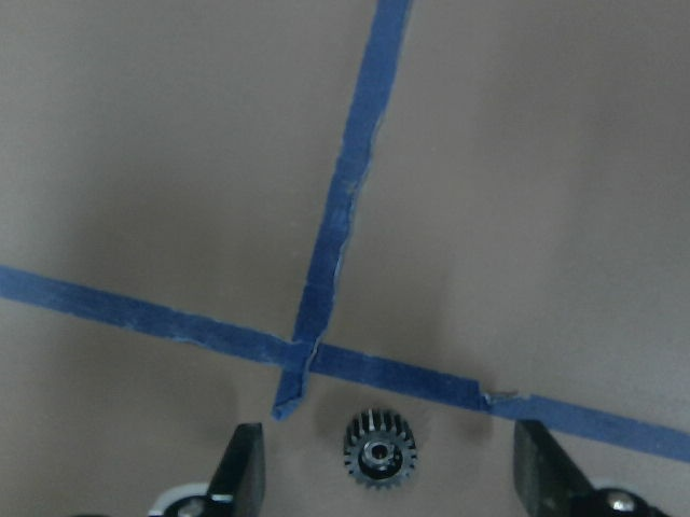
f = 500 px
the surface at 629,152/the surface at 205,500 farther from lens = the surface at 629,152
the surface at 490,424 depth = 157 mm
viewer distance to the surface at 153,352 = 153 mm
